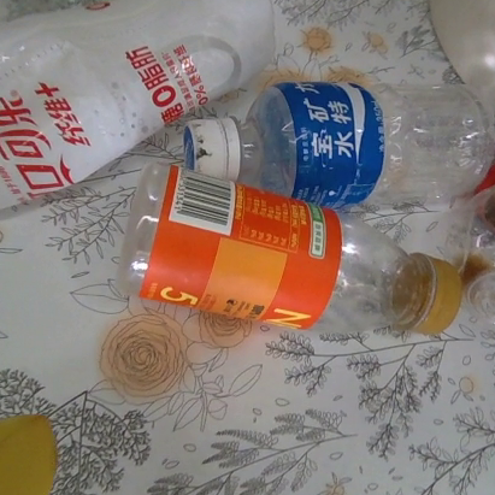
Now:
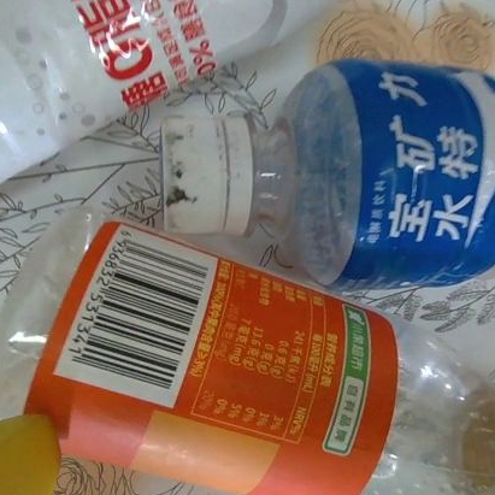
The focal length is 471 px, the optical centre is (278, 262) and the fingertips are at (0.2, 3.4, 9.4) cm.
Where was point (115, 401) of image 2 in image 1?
[198, 231]
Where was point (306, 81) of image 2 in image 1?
[259, 96]
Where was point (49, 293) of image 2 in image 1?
[154, 198]
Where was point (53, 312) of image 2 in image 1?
[160, 202]
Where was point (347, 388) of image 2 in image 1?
[315, 225]
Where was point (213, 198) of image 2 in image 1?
[220, 154]
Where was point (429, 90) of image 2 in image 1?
[320, 88]
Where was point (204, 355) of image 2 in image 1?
[240, 210]
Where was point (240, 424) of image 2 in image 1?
[265, 242]
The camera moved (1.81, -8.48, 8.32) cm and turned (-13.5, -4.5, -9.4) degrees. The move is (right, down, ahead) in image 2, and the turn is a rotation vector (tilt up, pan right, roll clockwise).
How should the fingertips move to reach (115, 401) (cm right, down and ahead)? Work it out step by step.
In image 1: (198, 231)
Lens distortion: small
Without the rotation = (198, 231) rotated by (13.5, 4.5, 9.4) degrees = (248, 107)
Parallax in y = 107 - 401 = -294 px
Pixels from centre = 107 - 262 = -155 px
Depth = (focal length · move down - pixels from centre · move ahead) / parallax = (471 · (-8.48) - (-155) · 8.32) / (-294) = (-3994.08 - (-1289.6)) / (-294) = -2704.48 / (-294) = 9.2 cm
Right of the camera = (x - centre x) · depth / focal length = (115 - 278) · 9.2 / 471 = -3.2 cm
Down from the camera = (y - centre y) · depth / focal length = (401 - 262) · 9.2 / 471 = 2.7 cm
Offset = (right, down, depth) - fingertips = (-3.2, 2.7, 9.2) - (0.2, 3.4, 9.4) = (-3.4, -0.7, -0.2) cm
Between the fingers? maybe
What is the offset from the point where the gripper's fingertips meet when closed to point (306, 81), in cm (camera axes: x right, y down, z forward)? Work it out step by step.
In image 1: (259, 96)
Lens distortion: small
Without the rotation = (259, 96) rotated by (13.5, 4.5, 9.4) degrees = (337, -41)
Parallax in y = -41 - 81 = -122 px
Pixels from centre = -41 - 262 = -303 px
Depth = (focal length · move down - pixels from centre · move ahead) / parallax = (471 · (-8.48) - (-303) · 8.32) / (-122) = (-3994.08 - (-2520.96)) / (-122) = -1473.12 / (-122) = 12.1 cm
Right of the camera = (x - centre x) · depth / focal length = (306 - 278) · 12.1 / 471 = 0.7 cm
Down from the camera = (y - centre y) · depth / focal length = (81 - 262) · 12.1 / 471 = -4.6 cm
Offset = (right, down, depth) - fingertips = (0.7, -4.6, 12.1) - (0.2, 3.4, 9.4) = (0.5, -8.0, 2.7) cm
Between the fingers? no
